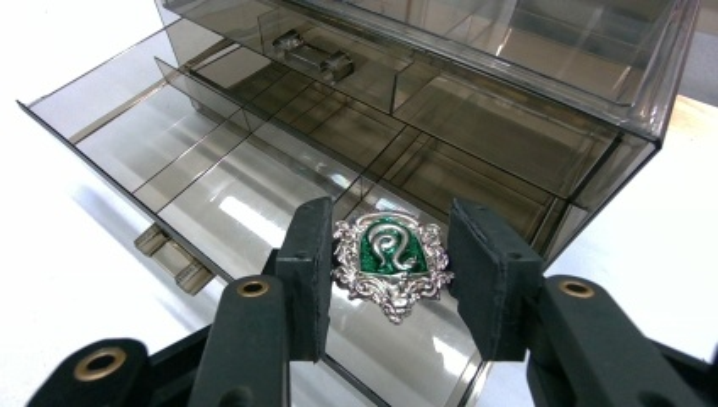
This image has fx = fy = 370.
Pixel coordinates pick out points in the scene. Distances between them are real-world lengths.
The estimated distance from point (180, 241) to point (138, 290) is 6.3 cm.
The difference in camera distance, point (31, 136) minus point (180, 241), is 10.4 cm.
Of point (671, 246) and point (319, 345), the shallower in depth is point (319, 345).
From the lens, point (691, 39) is about 13.2 cm away.
